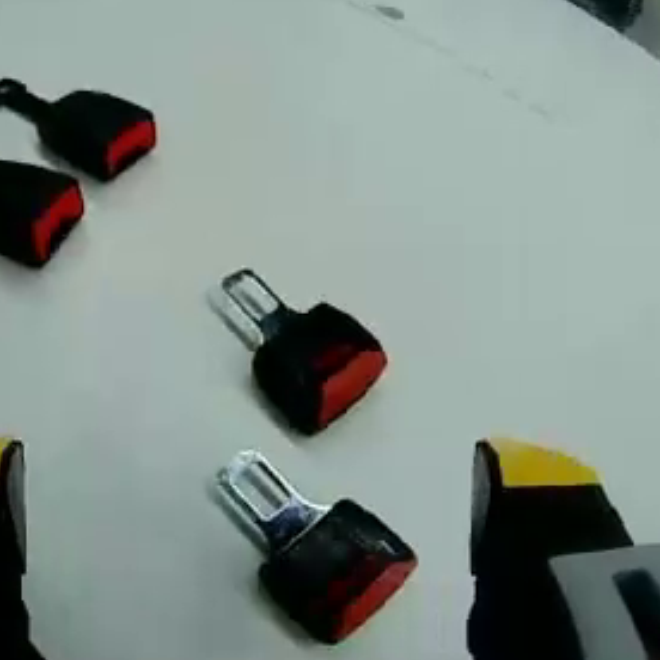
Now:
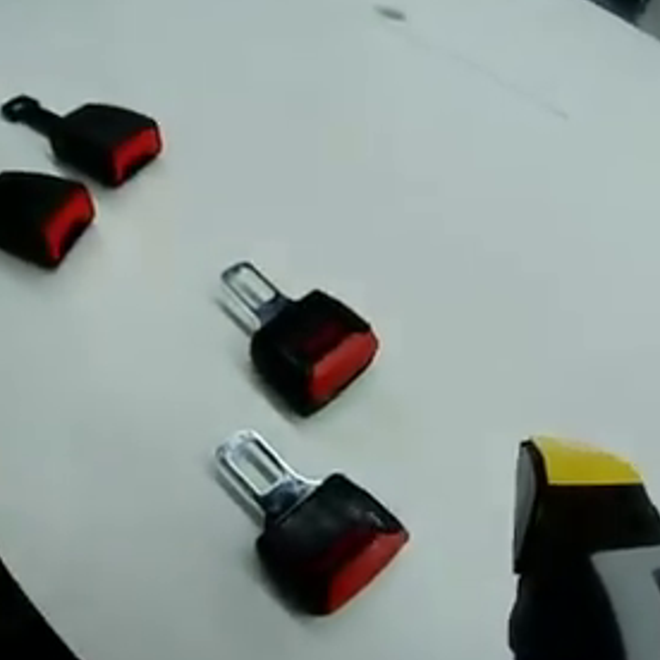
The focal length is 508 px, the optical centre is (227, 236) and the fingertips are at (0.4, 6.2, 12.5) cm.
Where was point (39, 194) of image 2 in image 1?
[26, 187]
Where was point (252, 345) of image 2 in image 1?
[255, 360]
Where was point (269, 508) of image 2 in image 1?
[274, 534]
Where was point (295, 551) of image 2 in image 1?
[302, 579]
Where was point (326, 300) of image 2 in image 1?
[334, 313]
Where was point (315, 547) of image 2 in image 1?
[323, 575]
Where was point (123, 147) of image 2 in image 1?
[116, 139]
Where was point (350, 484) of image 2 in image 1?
[360, 510]
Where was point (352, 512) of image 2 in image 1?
[362, 540]
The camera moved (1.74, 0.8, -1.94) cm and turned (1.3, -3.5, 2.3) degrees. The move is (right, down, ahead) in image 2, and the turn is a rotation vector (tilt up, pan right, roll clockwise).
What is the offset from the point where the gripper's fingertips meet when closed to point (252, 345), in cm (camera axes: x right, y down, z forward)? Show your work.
Same point in image 1: (255, 360)
Lens distortion: small
Without the rotation = (255, 360) rotated by (-1.3, 3.5, -2.3) degrees = (292, 371)
Disparity in x = 292 - 252 = 40 px
Pixels from centre = 292 - 227 = 65 px
Depth = (focal length × move right - pixels from centre × move ahead) / disparity = (508 × 1.74 - 65 × (-1.94)) / 40 = (883.92 - (-126.1)) / 40 = 1010.02 / 40 = 25.3 cm
Right of the camera = (x - centre x) × depth / focal length = (252 - 227) × 25.3 / 508 = 1.2 cm
Down from the camera = (y - centre y) × depth / focal length = (345 - 236) × 25.3 / 508 = 5.4 cm
From the fingertips = (right, down, depth) - fingertips = (1.2, 5.4, 25.3) - (0.4, 6.2, 12.5) = (0.8, -0.8, 12.8) cm
Would closing now pinch that exact spot? no
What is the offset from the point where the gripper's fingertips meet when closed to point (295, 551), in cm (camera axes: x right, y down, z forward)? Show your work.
Same point in image 1: (302, 579)
Lens distortion: too large to triangulate
Estimated depth ≈ 17.6 cm
Right of the camera ≈ 2.8 cm
Down from the camera ≈ 12.8 cm
From the fingertips = (right, down, depth) - fingertips = (2.8, 12.8, 17.6) - (0.4, 6.2, 12.5) = (2.4, 6.6, 5.1) cm
Would closing now pinch that exact spot? no
